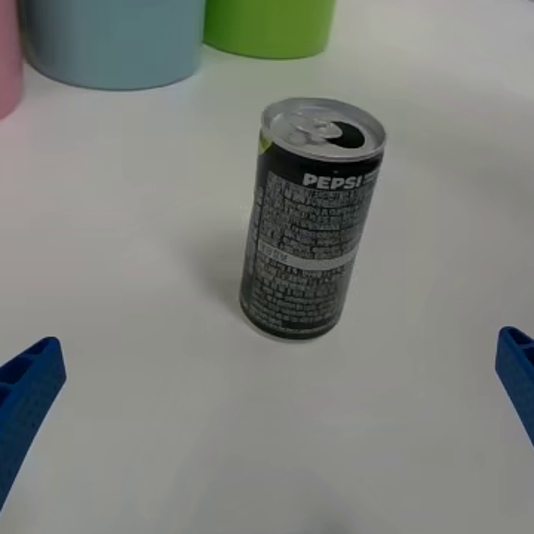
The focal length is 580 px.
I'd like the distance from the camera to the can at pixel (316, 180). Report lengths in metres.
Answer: 0.23 metres
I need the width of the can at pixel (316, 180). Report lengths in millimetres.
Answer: 47 millimetres
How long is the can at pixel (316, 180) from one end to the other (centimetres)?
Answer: 11 centimetres
